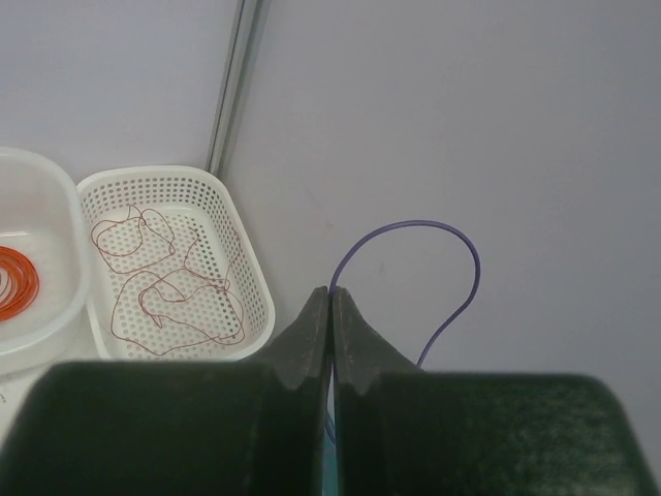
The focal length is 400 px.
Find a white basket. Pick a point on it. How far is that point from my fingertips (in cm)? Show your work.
Where the fingertips would meet: pixel (328, 300), depth ≈ 14.9 cm
White basket: pixel (42, 224), depth ≈ 60.3 cm
Forward = object depth - fingertip depth = 60.3 - 14.9 = 45.4 cm
Right of the fingertips ≈ -43.6 cm
Down from the fingertips ≈ -6.1 cm
Total distance = √(forward² + right² + down²) = √(45.4² + (-43.6)² + (-6.1)²) = 63.2 cm
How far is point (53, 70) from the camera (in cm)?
48.3
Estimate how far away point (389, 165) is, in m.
0.377
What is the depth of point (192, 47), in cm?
53.5
